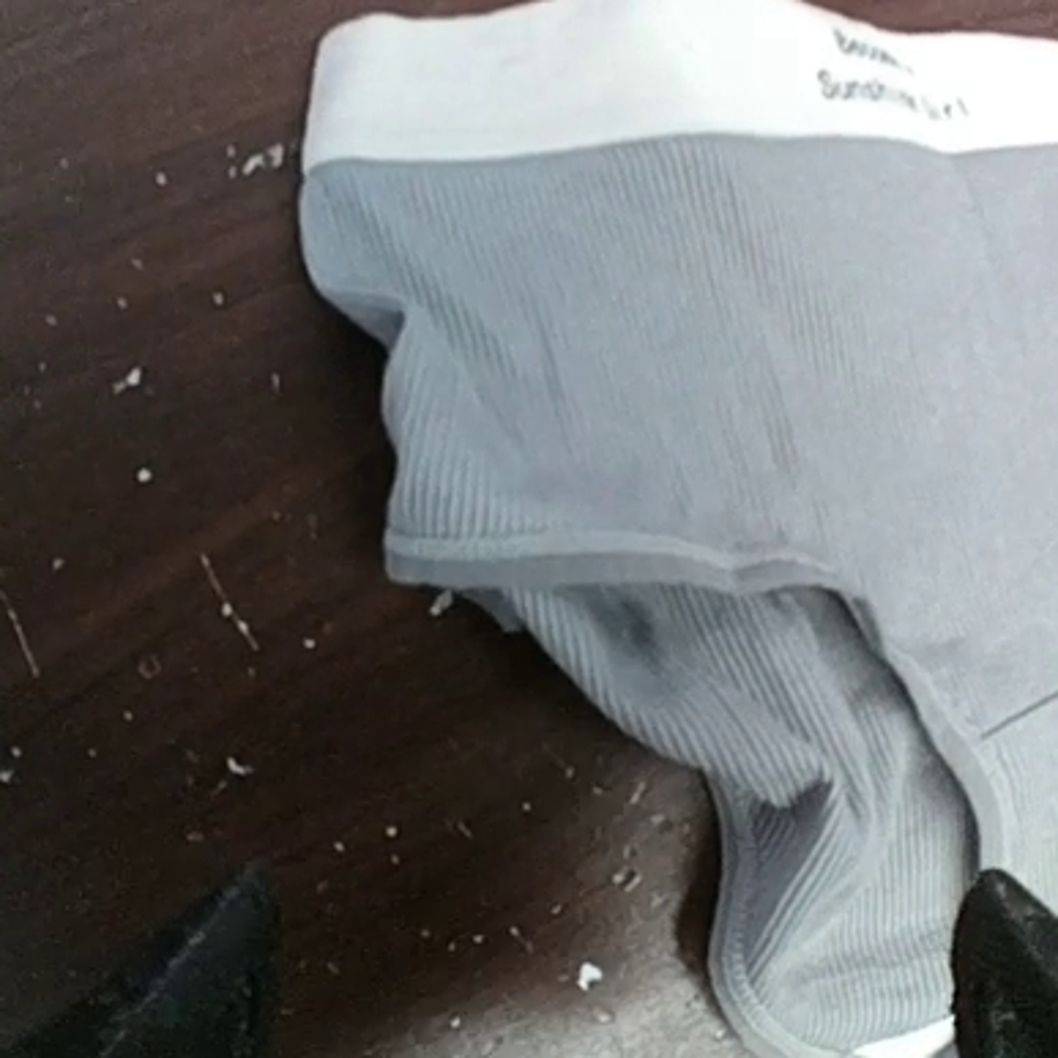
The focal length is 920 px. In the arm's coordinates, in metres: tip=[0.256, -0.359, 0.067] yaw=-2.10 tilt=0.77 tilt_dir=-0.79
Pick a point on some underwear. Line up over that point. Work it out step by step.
Underwear: pixel (854, 405)
Going straight down, the gripper lands at: (538, 862)
Error right in the picture ≈ 0.061 m
Error up in the picture ≈ 0.084 m
Picture right, in the arm's axes = (cos(yaw), sin(yaw)) = (cos(-2.10), sin(-2.10)) = (-0.505, -0.863)
Picture up, in the arm's axes = (-sin(yaw), cos(yaw)) = (0.863, -0.505)
Move = error right × picture right + error up × picture up = 0.061 × (-0.505, -0.863) + 0.084 × (0.863, -0.505) = (0.042, -0.095) m
Target = tip + move = (0.256, -0.359) + (0.042, -0.095) = (0.298, -0.454) m
Distance to move = √(0.042² + (-0.095)²) = 0.104 m
Lined up before moving (within 0.02 m)? 0.104 ≥ 0.02, so no
